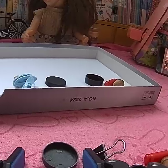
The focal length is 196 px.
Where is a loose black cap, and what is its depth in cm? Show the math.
Pixel: (60, 157)
Opposite edges: (42, 157), (78, 157)
Span in the image = 78 - 42 = 36 px
Physical span ~ 3.3 cm
Depth = focal length * physical span / span in the image = 196 * 3.3 / 36 = 18.0 cm
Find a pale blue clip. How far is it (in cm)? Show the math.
Pixel: (25, 81)
Opposite edges: (12, 81), (35, 81)
Span in the image = 35 - 12 = 23 px
Physical span ~ 3.4 cm
Depth = focal length * physical span / span in the image = 196 * 3.4 / 23 = 29.0 cm
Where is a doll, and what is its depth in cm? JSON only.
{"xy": [59, 15], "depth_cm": 49.2}
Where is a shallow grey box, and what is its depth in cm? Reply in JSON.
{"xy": [61, 102], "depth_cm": 24.2}
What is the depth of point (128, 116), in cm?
26.5
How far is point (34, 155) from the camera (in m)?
0.180
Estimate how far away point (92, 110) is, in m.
0.264
